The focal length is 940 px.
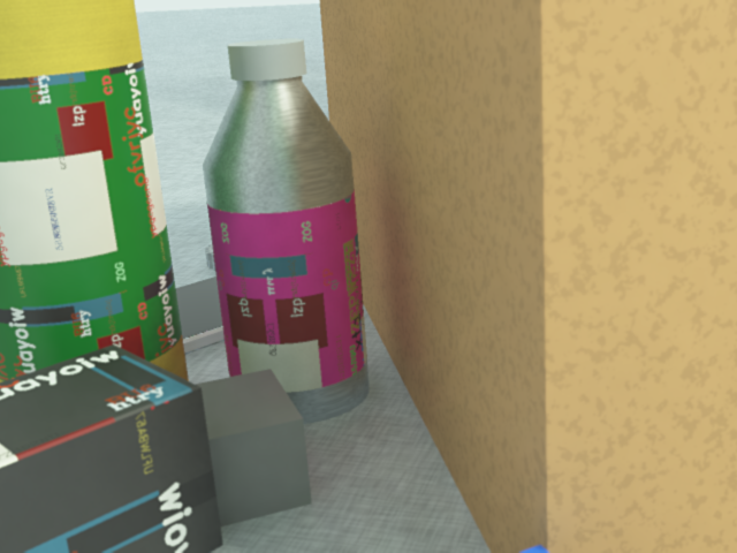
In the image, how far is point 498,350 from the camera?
0.852ft

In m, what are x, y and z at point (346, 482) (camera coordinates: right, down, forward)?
(-0.008, 0.075, 0.344)

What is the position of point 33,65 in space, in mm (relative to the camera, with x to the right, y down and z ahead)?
(-110, -70, 314)

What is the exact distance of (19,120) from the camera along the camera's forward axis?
31.8cm

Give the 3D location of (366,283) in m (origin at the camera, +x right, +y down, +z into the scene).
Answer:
(-0.001, 0.004, 0.500)

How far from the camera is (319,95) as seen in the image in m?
1.40

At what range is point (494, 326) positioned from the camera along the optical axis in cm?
26.0

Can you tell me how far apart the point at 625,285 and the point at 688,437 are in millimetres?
46

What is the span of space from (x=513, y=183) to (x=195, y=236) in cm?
48.4

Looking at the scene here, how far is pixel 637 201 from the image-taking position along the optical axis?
21.2cm

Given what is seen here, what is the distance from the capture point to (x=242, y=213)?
14.37 inches

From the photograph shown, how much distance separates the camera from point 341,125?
1.717 feet

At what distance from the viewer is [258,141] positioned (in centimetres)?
36.1

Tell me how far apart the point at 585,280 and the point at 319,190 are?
0.17m

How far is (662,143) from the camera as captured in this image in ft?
0.68

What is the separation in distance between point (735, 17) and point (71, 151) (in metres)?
0.22
